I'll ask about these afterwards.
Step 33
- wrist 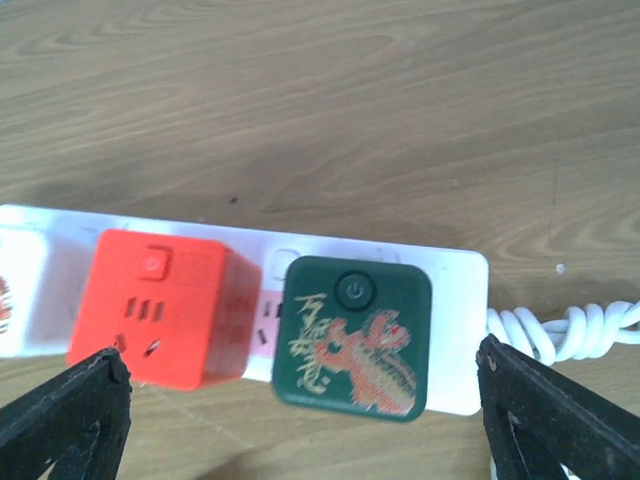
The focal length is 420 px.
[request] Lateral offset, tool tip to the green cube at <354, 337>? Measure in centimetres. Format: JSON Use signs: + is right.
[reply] {"right_cm": 1.8}
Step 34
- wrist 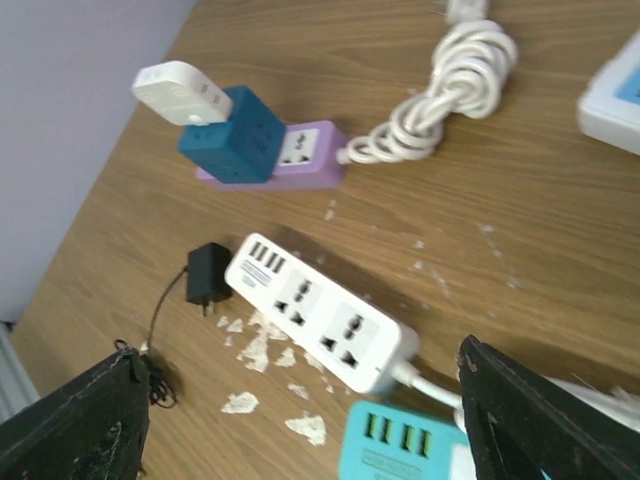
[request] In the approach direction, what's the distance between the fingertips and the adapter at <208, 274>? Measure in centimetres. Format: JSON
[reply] {"value_cm": 23.6}
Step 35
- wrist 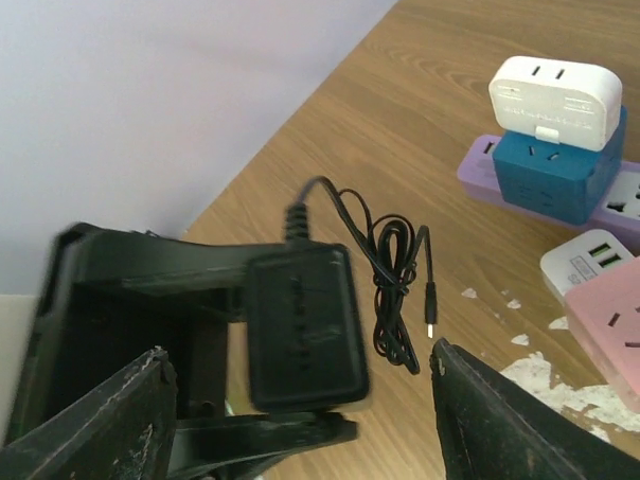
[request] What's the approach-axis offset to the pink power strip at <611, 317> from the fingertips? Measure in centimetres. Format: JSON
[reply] {"value_cm": 9.2}
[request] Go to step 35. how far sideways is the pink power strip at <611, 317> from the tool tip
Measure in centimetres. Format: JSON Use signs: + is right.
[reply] {"right_cm": 15.4}
